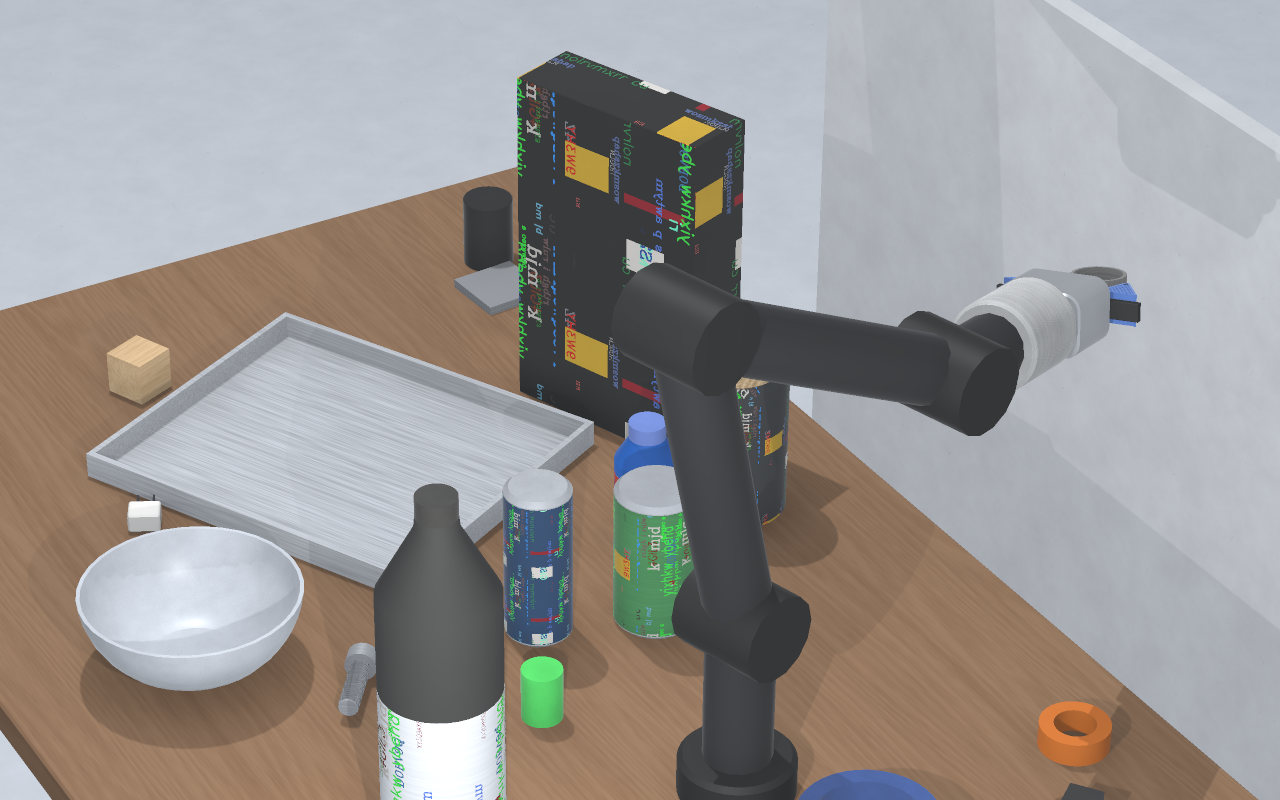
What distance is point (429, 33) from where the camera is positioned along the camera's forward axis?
527.8 cm

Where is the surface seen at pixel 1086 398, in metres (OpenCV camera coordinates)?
(0.408, -0.001, 3.428)

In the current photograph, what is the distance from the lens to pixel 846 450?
3.107 meters

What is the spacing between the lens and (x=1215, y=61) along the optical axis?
5.227 m

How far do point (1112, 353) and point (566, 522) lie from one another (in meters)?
0.745

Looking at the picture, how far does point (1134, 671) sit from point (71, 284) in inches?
67.87

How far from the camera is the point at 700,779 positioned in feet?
8.793

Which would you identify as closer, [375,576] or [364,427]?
[375,576]

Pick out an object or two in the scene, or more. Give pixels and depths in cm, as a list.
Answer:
- bolt [356, 676]: 280.5 cm
- tile [492, 287]: 330.9 cm

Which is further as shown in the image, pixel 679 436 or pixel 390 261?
pixel 390 261

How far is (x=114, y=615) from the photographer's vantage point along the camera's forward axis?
9.383ft

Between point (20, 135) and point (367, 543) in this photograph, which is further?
point (20, 135)

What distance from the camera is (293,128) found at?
5.037 meters

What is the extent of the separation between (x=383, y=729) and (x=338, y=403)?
63.5 centimetres

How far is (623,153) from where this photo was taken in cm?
297.6

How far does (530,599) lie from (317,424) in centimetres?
36.5

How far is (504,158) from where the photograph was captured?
4972 mm

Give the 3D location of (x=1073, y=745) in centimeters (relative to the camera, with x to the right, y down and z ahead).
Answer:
(31.7, 25.3, 274.2)
